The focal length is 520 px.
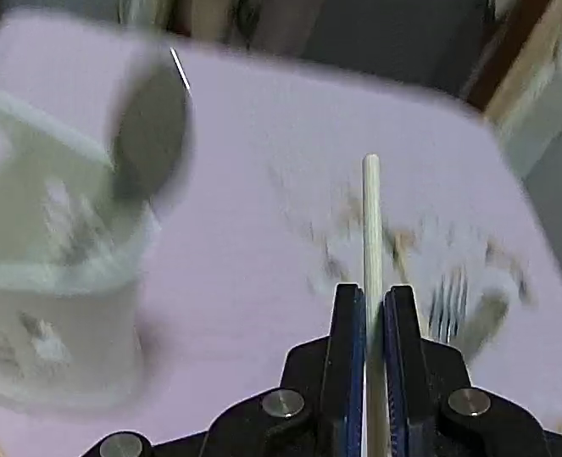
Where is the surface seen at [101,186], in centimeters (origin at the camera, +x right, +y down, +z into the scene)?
(-6.4, -1.3, 17.7)

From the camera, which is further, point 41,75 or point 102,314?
point 41,75

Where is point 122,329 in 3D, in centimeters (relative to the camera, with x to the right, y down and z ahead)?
(-5.9, 3.8, 18.4)

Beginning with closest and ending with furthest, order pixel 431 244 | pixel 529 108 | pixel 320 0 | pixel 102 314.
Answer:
pixel 102 314
pixel 431 244
pixel 529 108
pixel 320 0

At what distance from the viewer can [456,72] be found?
1.313 metres

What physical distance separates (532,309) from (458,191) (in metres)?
0.125

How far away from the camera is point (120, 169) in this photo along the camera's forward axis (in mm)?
157

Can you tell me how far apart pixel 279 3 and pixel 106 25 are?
2.607 ft

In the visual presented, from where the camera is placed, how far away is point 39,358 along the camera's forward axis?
0.184 meters

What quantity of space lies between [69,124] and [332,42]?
982mm

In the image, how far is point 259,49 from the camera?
1.598 meters

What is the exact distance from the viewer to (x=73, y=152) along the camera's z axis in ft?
0.593

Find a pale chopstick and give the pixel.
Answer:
[370, 220]

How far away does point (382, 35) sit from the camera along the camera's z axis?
120.1cm

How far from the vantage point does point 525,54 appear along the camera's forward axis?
88.5 cm

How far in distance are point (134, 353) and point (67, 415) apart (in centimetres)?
5.7

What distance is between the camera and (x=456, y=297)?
35.4 centimetres

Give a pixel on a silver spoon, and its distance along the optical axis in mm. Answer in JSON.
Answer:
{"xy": [147, 135], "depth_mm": 148}

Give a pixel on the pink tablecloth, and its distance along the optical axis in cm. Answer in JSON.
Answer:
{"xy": [244, 169], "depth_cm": 37.7}

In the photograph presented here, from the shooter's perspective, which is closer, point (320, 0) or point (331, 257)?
point (331, 257)
